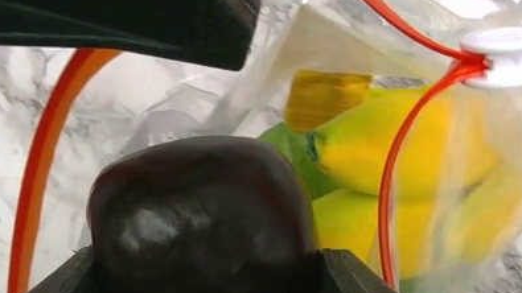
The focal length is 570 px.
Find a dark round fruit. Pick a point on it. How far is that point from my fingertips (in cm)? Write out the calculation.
Where the fingertips would meet: pixel (217, 259), depth ≈ 14.9 cm
Dark round fruit: pixel (198, 205), depth ≈ 12.8 cm
Forward = object depth − fingertip depth = 12.8 − 14.9 = -2.1 cm
Right of the fingertips ≈ -0.3 cm
Down from the fingertips ≈ -1.5 cm
Total distance = √(forward² + right² + down²) = √((-2.1)² + (-0.3)² + (-1.5)²) = 2.6 cm
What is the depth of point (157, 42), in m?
0.122
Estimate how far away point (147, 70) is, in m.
0.410
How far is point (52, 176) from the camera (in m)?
0.403
